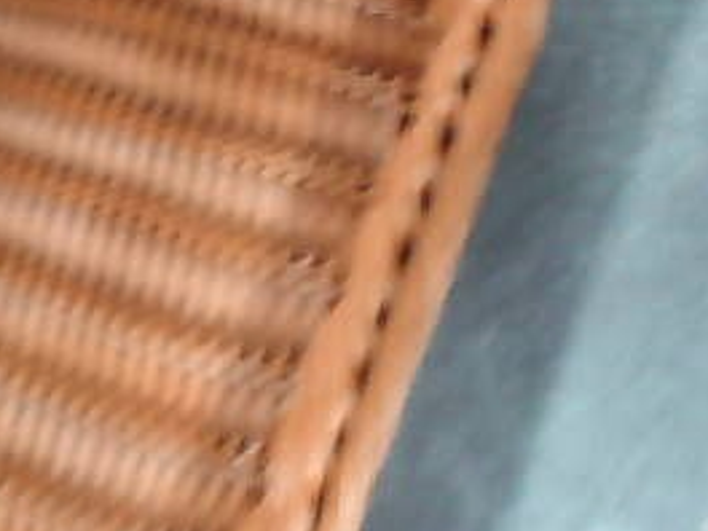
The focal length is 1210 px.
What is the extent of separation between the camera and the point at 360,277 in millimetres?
202

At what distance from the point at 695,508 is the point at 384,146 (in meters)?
0.100

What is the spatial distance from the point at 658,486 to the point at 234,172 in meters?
0.115

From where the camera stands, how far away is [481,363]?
0.256 metres

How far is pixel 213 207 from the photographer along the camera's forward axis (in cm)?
27.6

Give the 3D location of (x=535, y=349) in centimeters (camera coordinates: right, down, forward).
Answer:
(3.8, 1.8, 25.4)

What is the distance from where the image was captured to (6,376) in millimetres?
281

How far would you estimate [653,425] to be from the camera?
245 mm

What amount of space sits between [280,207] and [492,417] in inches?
2.62

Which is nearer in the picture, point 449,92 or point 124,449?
point 449,92

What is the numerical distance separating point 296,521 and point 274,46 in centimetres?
12.5

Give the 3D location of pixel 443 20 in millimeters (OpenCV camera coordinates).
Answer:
(19, -52, 261)

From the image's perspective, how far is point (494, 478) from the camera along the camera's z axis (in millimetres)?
251

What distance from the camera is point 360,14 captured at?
27.6cm

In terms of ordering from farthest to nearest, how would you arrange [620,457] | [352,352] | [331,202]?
1. [331,202]
2. [620,457]
3. [352,352]

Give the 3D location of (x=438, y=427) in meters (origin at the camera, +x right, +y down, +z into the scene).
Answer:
(0.018, 0.035, 0.256)

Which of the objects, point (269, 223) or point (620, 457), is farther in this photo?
point (269, 223)

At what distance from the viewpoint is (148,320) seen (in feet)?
0.901

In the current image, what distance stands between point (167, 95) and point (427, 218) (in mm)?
105

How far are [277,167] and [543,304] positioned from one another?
6.7 cm

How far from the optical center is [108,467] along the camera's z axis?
27.0 centimetres

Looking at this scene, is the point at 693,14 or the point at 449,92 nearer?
the point at 449,92

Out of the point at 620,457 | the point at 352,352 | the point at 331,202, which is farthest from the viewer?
the point at 331,202
